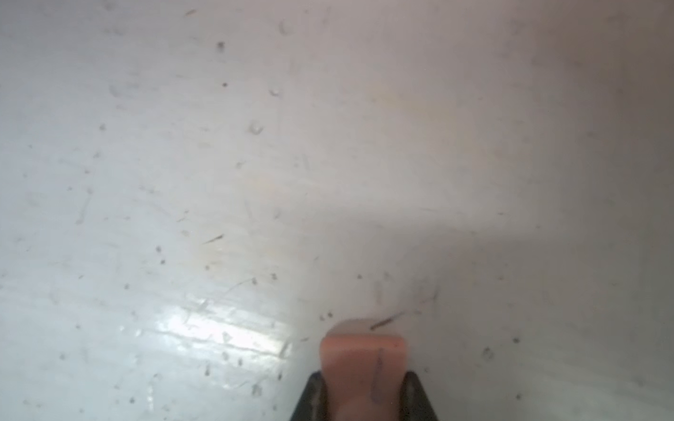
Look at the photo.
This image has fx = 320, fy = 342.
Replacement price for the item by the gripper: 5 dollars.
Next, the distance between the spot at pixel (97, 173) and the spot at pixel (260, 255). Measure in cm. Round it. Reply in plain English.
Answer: Just about 5 centimeters.
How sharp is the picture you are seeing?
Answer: It is rather soft and blurry.
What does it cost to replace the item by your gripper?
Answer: 5 dollars
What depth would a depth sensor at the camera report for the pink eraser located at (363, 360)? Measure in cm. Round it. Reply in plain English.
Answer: 9 centimeters, roughly.
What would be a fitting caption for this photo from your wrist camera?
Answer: Pinkish block at the gripper
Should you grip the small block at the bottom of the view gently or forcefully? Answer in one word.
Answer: Gently
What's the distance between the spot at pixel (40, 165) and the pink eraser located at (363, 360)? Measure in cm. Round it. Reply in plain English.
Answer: roughly 11 centimeters
